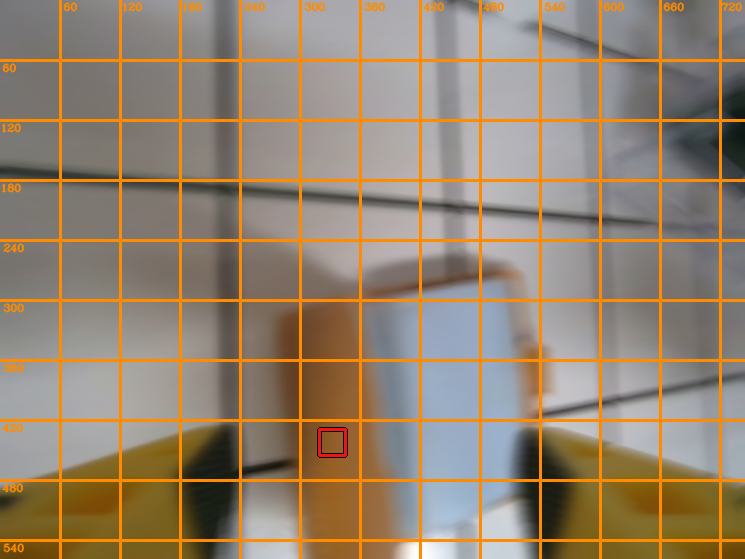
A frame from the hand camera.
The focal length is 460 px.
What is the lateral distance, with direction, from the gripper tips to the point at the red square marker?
0.015 meters to the left.
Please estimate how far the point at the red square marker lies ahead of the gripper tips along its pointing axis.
0.048 meters.
